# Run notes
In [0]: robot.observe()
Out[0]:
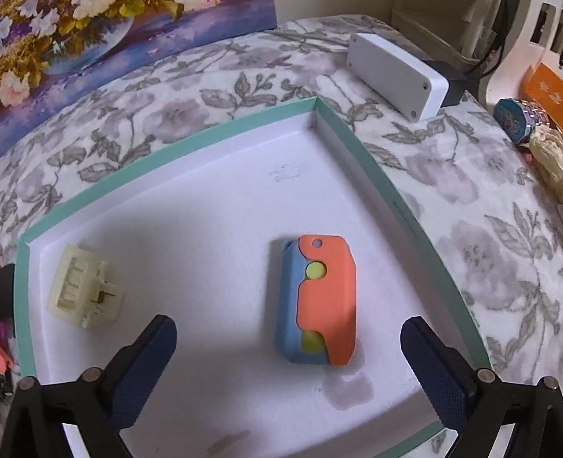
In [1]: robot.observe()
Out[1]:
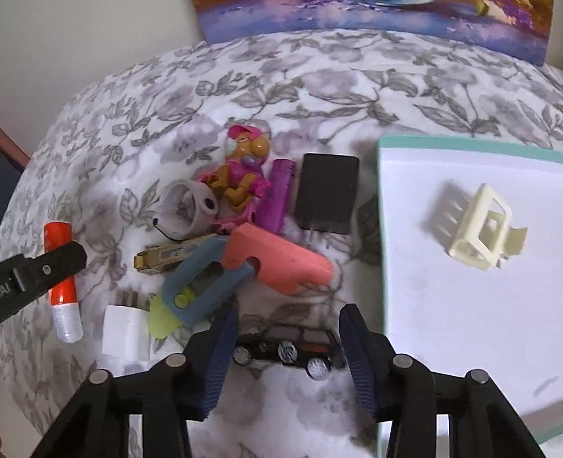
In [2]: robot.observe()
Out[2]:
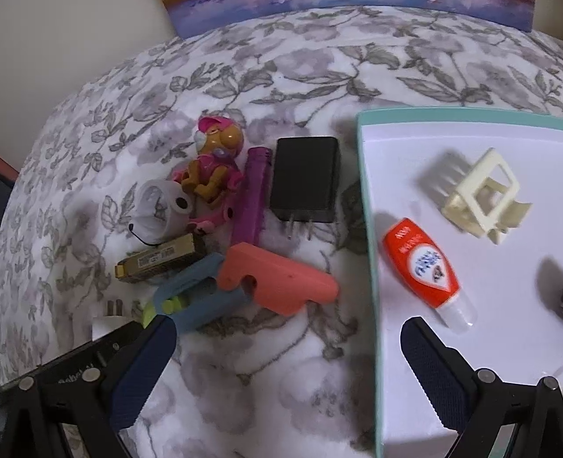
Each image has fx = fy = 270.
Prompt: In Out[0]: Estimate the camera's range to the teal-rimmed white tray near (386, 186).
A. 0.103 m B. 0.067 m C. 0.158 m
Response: C

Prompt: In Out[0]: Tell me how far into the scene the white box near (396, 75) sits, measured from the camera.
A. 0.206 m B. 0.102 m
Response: A

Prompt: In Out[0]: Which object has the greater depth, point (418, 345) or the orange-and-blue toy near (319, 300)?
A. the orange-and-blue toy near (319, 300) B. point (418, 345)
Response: A

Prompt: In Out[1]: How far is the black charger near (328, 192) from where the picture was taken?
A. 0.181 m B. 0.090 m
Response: A

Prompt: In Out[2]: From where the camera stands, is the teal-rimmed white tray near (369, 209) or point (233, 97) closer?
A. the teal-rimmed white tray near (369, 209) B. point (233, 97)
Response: A

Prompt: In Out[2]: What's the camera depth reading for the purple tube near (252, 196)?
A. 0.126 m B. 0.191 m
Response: B

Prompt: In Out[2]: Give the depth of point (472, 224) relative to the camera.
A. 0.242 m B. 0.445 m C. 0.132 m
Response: C

